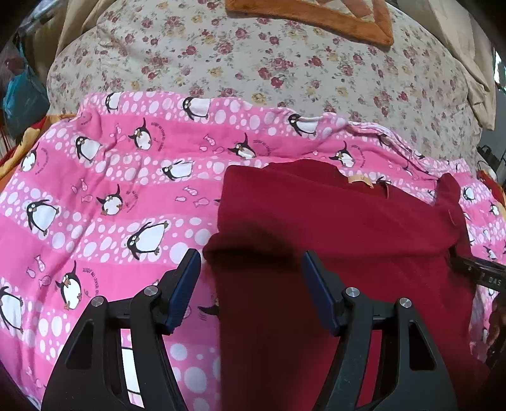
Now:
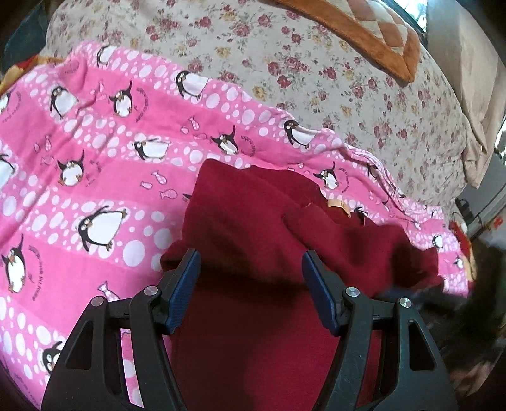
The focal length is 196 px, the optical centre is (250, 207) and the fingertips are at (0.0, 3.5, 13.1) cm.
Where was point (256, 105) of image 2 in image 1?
[259, 109]
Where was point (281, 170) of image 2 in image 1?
[297, 161]
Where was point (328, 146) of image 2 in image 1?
[334, 128]
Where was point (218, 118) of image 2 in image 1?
[229, 130]
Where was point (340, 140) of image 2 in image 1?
[343, 119]
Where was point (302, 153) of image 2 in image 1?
[312, 141]
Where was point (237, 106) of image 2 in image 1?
[242, 115]
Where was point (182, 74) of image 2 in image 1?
[187, 101]
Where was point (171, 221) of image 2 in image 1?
[207, 222]
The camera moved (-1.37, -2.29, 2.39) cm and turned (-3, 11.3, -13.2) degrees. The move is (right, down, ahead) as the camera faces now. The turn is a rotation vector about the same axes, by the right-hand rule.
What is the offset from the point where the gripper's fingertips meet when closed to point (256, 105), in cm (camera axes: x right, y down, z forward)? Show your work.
Match in image 1: (259, 109)
Lens distortion: too large to triangulate
Depth by eye ≈ 25.5 cm
Right of the camera ≈ 0.9 cm
Down from the camera ≈ -14.8 cm
Offset = (right, down, depth) - fingertips = (0.9, -14.8, 25.5) - (0.0, 3.5, 13.1) = (0.9, -18.3, 12.4) cm
Would the fingertips close on that exact spot? no
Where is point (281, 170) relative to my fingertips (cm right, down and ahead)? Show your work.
Match in image 1: (297, 161)
Lens distortion: too large to triangulate
Depth by eye ≈ 27.6 cm
Right of the camera = (x - centre x) * depth / focal length = (281 - 250) * 27.6 / 196 = 4.4 cm
Down from the camera = (y - centre y) * depth / focal length = (170 - 207) * 27.6 / 196 = -5.2 cm
Offset = (right, down, depth) - fingertips = (4.4, -5.2, 27.6) - (0.0, 3.5, 13.1) = (4.4, -8.7, 14.5) cm
Would the fingertips close on that exact spot? no
